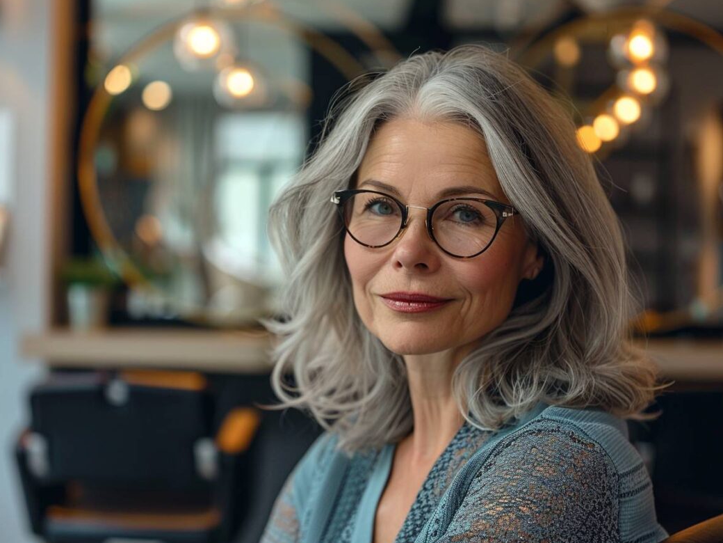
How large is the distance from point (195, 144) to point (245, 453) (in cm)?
165

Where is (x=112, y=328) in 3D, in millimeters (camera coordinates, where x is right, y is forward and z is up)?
(-1022, 3897, -235)

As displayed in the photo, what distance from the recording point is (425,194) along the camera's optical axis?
48.5 inches

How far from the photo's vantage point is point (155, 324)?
399 cm

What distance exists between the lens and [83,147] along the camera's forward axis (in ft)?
13.0

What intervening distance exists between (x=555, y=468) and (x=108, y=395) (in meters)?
1.84

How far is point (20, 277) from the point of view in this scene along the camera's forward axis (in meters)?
3.69

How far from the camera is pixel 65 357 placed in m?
3.52

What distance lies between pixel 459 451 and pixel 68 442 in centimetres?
174

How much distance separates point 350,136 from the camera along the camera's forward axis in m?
1.34

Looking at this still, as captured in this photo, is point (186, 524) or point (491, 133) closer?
point (491, 133)

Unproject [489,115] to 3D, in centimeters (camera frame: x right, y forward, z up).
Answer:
(16, 121, 20)

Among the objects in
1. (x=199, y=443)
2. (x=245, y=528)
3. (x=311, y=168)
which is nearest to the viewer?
(x=311, y=168)

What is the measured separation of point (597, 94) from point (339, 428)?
270cm

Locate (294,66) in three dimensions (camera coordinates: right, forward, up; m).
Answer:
(-0.28, 3.94, 0.85)

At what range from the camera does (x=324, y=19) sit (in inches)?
156

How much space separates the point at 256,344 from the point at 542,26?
1.74 meters

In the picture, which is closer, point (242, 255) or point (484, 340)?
point (484, 340)

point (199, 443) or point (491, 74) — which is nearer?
point (491, 74)

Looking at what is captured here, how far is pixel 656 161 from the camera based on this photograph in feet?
12.6

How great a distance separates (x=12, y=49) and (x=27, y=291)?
0.95 m

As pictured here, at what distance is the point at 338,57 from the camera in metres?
3.95

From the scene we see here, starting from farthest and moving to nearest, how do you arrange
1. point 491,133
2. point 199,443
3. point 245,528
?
point 245,528 → point 199,443 → point 491,133
